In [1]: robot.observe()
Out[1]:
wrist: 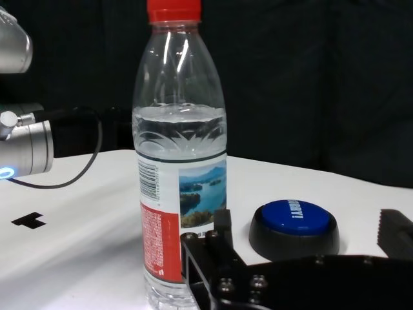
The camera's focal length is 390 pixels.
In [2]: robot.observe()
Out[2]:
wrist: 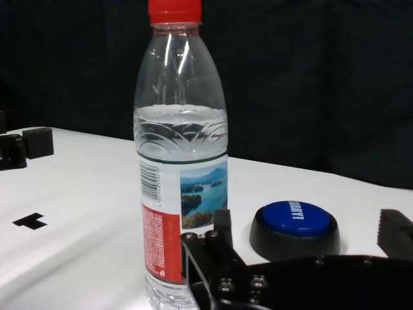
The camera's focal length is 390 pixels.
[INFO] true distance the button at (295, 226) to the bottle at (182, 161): 16.0 cm
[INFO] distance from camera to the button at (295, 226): 35.7 cm
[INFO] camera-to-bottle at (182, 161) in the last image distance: 24.1 cm
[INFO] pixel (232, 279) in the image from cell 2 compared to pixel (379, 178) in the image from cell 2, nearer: pixel (232, 279) in the image from cell 2
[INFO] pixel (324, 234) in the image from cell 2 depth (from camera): 35.5 cm
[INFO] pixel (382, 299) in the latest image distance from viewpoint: 10.1 cm
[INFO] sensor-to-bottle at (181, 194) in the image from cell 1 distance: 24.8 cm
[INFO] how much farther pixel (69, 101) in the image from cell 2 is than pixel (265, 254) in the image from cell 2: 41.9 cm
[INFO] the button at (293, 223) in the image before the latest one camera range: 36.0 cm
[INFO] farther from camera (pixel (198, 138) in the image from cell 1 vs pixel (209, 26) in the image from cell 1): pixel (209, 26) in the image from cell 1
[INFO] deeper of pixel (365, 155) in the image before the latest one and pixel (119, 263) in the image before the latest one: pixel (365, 155) in the image before the latest one
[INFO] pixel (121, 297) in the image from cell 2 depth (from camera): 31.3 cm
